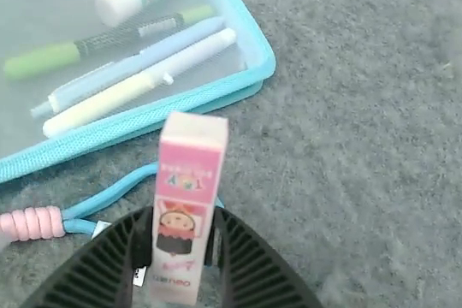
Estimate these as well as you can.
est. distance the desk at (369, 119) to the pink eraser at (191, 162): 21cm.
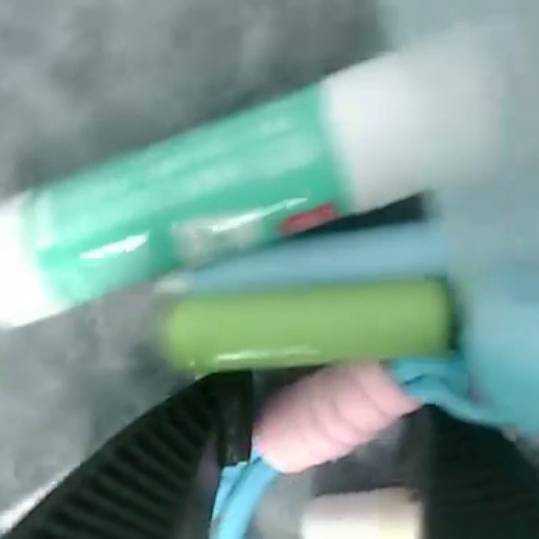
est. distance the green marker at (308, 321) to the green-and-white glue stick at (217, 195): 3cm.
